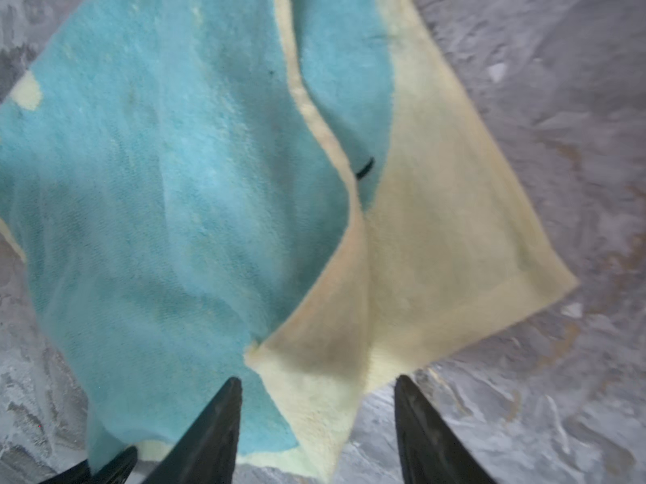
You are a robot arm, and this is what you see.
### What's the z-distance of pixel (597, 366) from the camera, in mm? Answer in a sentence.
The camera sees pixel (597, 366) at a depth of 102 millimetres.

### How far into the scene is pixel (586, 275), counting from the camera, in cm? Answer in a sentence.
The z-distance from the camera to pixel (586, 275) is 9.9 centimetres.

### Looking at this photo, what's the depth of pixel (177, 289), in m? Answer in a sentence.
The depth of pixel (177, 289) is 0.138 metres.

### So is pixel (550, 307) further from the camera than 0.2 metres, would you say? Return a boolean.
False

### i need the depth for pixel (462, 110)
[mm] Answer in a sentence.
Pixel (462, 110) lies at roughly 102 millimetres from the camera.

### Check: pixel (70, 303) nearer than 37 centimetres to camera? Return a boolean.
True

